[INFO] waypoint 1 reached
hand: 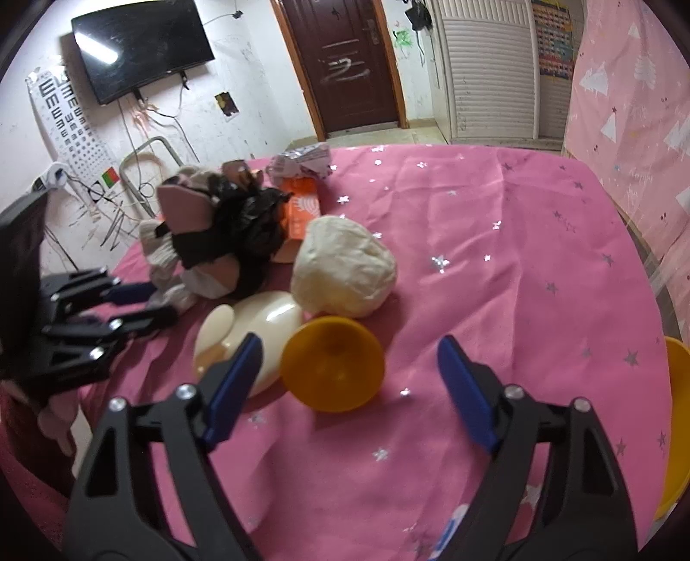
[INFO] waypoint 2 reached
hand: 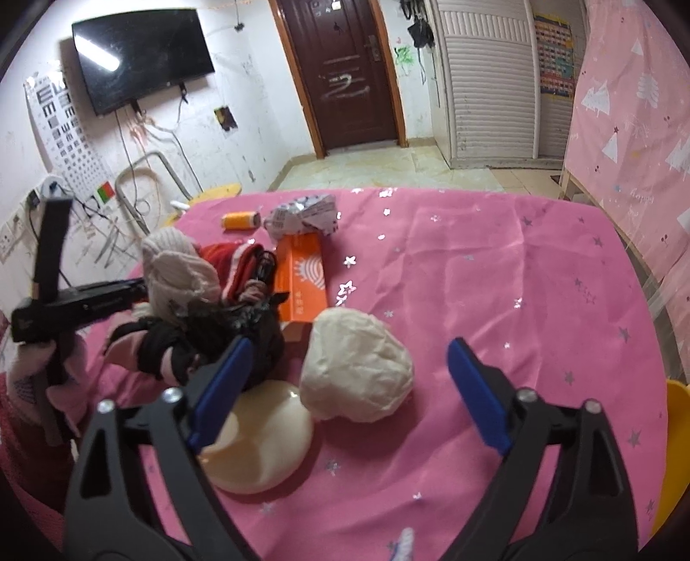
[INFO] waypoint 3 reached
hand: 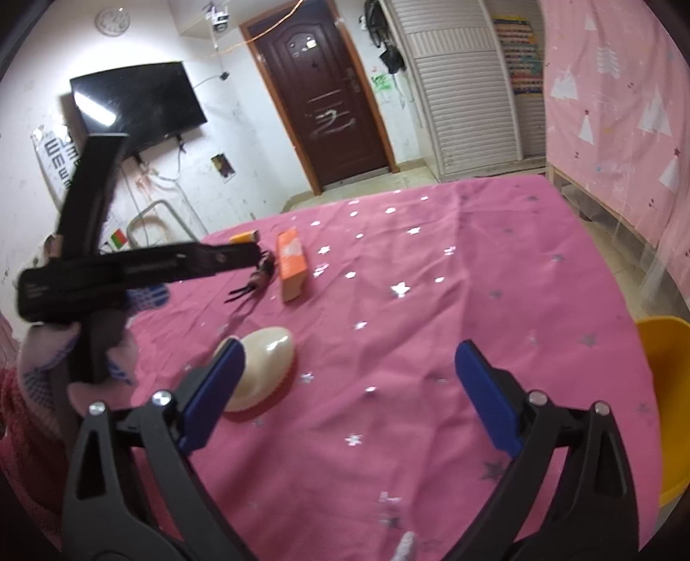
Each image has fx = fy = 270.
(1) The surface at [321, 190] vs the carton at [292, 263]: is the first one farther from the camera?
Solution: Yes.
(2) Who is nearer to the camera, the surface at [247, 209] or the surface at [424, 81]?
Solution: The surface at [424, 81].
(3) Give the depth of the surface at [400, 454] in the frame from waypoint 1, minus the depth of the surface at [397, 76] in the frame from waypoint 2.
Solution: -1.74 metres.
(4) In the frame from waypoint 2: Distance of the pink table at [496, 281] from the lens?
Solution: About 0.16 metres.
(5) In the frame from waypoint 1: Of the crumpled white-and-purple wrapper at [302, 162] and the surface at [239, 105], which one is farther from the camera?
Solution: The surface at [239, 105].
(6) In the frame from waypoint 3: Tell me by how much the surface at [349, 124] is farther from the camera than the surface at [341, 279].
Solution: About 2.05 metres.
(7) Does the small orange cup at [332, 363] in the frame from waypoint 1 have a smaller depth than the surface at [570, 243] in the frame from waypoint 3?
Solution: Yes.
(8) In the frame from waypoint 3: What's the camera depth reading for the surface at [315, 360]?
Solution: About 0.17 metres.
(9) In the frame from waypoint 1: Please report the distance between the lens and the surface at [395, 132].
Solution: About 2.20 metres.
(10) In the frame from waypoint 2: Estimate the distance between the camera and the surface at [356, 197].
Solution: About 0.27 metres.
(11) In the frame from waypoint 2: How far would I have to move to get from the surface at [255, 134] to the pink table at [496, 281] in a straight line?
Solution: About 2.23 metres.
